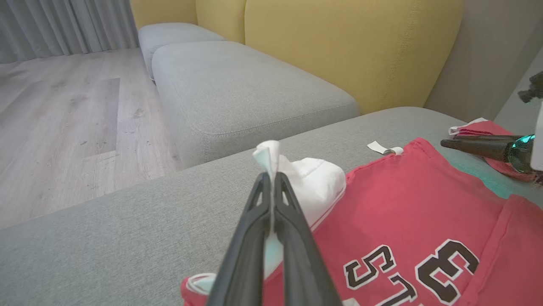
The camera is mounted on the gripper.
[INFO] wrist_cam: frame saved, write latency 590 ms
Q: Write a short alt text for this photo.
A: A gripper pinches white fabric beside a red garment with white and black lettering on a grey and yellow sofa.
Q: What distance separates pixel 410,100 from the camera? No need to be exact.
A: In camera coordinates, pixel 410,100 has a depth of 28 inches.
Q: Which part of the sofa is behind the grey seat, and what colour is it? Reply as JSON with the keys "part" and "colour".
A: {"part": "backrest", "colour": "yellow"}
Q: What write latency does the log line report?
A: The log line reports a write latency of 590 ms.
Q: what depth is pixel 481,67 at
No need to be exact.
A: The distance between the lens and pixel 481,67 is 26 inches.
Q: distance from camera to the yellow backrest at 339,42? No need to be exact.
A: The image puts the yellow backrest at 339,42 at a depth of 29 inches.
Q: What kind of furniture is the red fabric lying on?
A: It is lying on a grey upholstered sofa.
